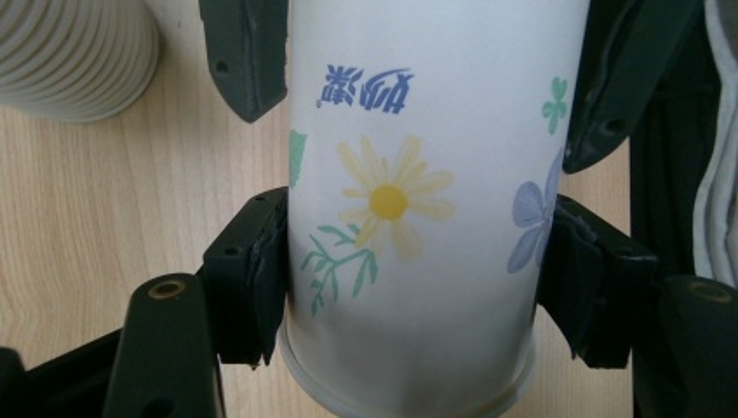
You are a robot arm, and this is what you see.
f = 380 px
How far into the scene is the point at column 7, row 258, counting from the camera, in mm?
174 mm
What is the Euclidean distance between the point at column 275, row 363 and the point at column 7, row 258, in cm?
13.3 cm
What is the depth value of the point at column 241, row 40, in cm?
7.5 cm
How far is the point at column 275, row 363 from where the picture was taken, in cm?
18.4 cm
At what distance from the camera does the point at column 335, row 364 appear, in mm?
68 mm
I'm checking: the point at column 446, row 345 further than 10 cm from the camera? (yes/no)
No
